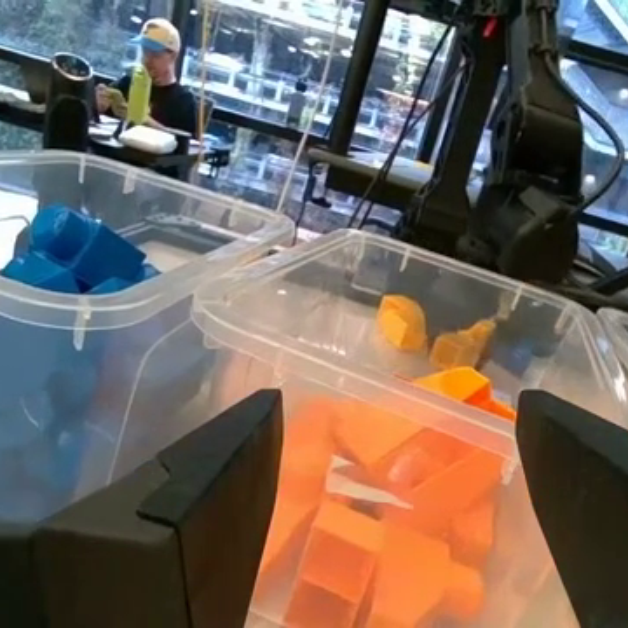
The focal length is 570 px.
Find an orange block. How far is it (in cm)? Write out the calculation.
Pixel: (348, 532)
Endpoints: (302, 562), (369, 581)
Span in the image = √((369 − 302)² + (581 − 562)²) = 70 px
True span ≈ 3.2 cm
Distance = focal length × true span ÷ span in the image = 570 × 3.2 ÷ 70 = 26.1 cm
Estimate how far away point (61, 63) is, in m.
1.769
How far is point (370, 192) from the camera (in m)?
1.104
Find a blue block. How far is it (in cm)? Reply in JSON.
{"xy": [75, 241], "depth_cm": 31.4}
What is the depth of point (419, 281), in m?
0.433
